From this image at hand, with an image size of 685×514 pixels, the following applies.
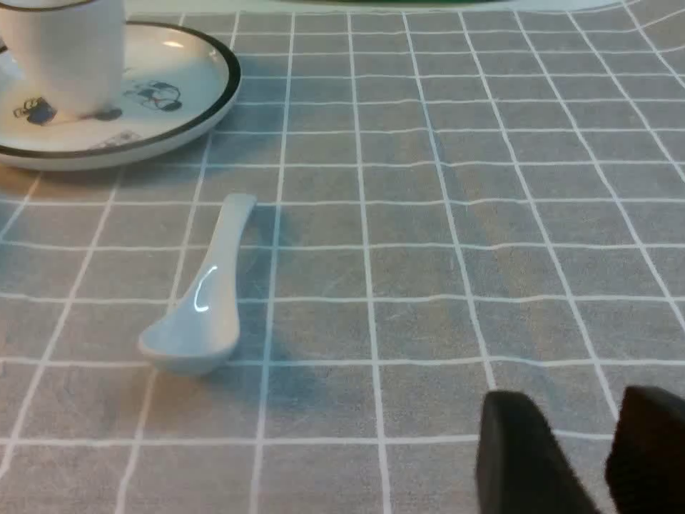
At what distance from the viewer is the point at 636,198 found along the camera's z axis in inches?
14.79

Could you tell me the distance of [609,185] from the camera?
1.265 feet

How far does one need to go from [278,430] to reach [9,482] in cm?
10.1

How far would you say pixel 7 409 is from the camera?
0.870ft

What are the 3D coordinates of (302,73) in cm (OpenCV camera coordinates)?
(-3.0, -13.8, 49.0)

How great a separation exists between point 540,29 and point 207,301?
404 millimetres

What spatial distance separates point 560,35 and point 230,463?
1.485ft

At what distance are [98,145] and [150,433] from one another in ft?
0.71

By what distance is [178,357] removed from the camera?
0.26 m

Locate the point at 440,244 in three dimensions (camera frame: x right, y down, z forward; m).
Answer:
(0.052, -0.007, 0.345)

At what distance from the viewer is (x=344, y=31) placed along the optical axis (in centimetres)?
54.7

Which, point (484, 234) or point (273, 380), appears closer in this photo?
point (273, 380)

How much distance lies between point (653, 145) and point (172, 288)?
31.2 centimetres

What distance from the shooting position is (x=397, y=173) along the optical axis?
15.49 inches

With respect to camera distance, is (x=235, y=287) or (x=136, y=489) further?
(x=235, y=287)

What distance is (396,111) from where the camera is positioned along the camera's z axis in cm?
45.0

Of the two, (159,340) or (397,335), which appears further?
(397,335)

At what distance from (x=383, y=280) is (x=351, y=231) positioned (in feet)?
0.14

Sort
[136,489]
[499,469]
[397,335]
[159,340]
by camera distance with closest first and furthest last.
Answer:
[499,469]
[136,489]
[159,340]
[397,335]

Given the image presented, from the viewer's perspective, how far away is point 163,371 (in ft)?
0.92

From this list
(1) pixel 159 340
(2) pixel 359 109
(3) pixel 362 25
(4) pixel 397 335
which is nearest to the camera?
(1) pixel 159 340

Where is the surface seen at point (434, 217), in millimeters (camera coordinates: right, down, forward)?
(52, -22, 362)

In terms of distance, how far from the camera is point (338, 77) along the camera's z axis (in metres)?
0.49
